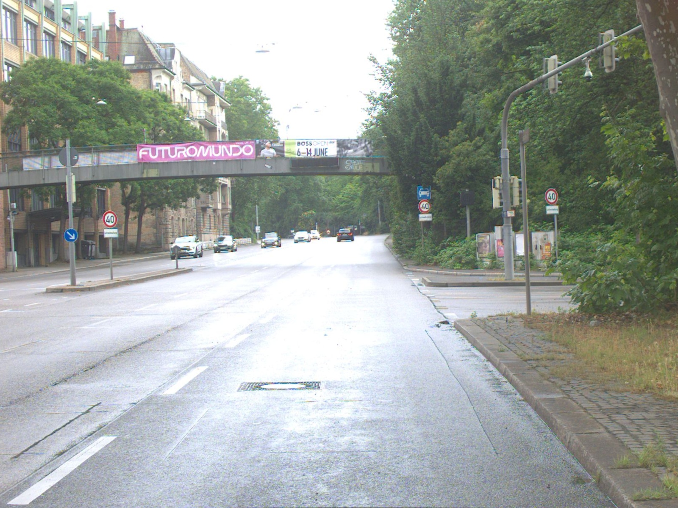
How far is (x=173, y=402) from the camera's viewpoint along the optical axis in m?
13.5

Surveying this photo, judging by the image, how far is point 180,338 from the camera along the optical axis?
2208 centimetres

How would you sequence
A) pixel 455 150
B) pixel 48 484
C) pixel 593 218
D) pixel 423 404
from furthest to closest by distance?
pixel 455 150, pixel 593 218, pixel 423 404, pixel 48 484

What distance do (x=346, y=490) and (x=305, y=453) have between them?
55.2 inches

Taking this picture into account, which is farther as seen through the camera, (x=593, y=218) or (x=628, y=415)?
(x=593, y=218)

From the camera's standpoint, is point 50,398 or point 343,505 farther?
point 50,398

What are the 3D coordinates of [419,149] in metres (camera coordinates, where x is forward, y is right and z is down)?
(63.22, 3.49, -4.53)

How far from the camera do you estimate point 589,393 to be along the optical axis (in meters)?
12.5

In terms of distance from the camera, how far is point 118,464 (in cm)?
977

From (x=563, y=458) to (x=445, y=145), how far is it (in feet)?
174

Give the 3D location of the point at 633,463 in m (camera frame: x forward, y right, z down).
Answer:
(8.83, 1.79, 1.27)

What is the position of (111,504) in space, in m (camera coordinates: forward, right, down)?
(8.29, -1.30, 1.42)

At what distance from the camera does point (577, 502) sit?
329 inches

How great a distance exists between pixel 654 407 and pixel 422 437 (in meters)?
1.92

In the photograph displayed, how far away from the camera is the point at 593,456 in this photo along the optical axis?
366 inches

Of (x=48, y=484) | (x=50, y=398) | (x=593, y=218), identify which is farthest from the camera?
(x=593, y=218)

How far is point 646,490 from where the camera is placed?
805 cm

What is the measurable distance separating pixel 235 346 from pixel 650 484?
1222 centimetres

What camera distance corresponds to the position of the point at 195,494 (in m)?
8.64

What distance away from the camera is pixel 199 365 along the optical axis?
17277 mm

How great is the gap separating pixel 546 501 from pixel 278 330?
15.6 m

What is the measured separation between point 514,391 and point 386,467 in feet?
14.7

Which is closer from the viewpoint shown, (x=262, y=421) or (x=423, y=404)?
(x=262, y=421)
